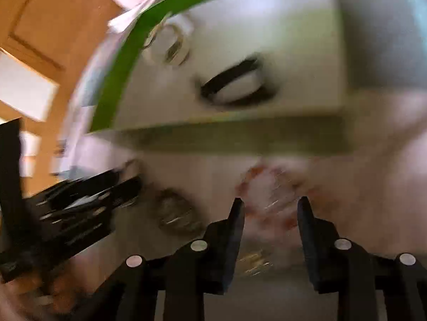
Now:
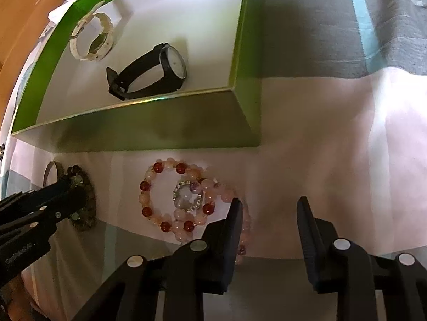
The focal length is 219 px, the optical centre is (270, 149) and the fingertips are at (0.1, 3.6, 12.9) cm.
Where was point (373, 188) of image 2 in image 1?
out of view
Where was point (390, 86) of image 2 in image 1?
out of view
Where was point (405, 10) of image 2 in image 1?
out of view
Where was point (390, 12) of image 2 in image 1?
out of view
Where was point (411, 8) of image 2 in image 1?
out of view
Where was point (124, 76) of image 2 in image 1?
[212, 87]
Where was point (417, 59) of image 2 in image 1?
out of view
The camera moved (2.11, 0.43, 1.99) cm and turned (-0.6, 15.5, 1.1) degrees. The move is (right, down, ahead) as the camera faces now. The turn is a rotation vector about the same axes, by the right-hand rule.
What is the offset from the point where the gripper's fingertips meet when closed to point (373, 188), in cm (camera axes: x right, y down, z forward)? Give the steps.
Match in image 1: out of view, so can't triangulate
Estimated depth ≈ 13.0 cm
Right of the camera ≈ 6.7 cm
Down from the camera ≈ 2.5 cm
From the fingertips = (right, down, depth) - fingertips = (6.7, 2.5, 13.0) - (0.1, 3.6, 12.9) = (6.6, -1.1, 0.1) cm
Is that point where the fingertips would close? no
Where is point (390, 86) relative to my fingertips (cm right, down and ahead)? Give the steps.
Match in image 1: out of view, so can't triangulate
Estimated depth ≈ 13.8 cm
Right of the camera ≈ 8.7 cm
Down from the camera ≈ -4.6 cm
From the fingertips = (right, down, depth) - fingertips = (8.7, -4.6, 13.8) - (0.1, 3.6, 12.9) = (8.6, -8.2, 0.9) cm
Is that point where the fingertips would close? no
